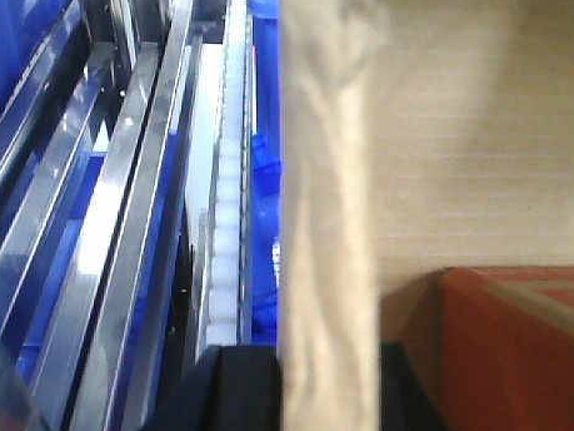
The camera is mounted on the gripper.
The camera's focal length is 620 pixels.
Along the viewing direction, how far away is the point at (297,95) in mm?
78 mm

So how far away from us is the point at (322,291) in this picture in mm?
79 mm

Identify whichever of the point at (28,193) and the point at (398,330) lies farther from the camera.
the point at (28,193)

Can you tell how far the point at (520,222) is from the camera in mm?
266 mm

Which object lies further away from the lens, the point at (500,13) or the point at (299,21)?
the point at (500,13)

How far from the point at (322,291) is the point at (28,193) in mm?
560 mm

